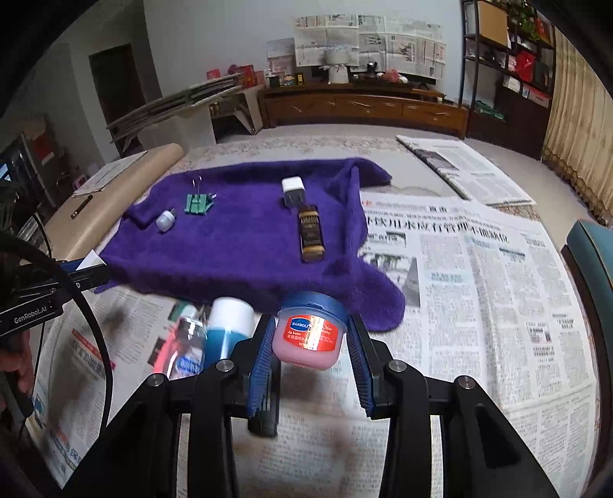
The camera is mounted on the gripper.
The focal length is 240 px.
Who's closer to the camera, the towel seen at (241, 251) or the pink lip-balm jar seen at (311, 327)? The pink lip-balm jar.
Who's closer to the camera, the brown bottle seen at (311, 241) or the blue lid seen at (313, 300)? The blue lid.
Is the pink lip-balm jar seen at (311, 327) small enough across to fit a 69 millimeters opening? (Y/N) Y.
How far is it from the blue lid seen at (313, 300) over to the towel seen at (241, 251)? 15.6 centimeters.
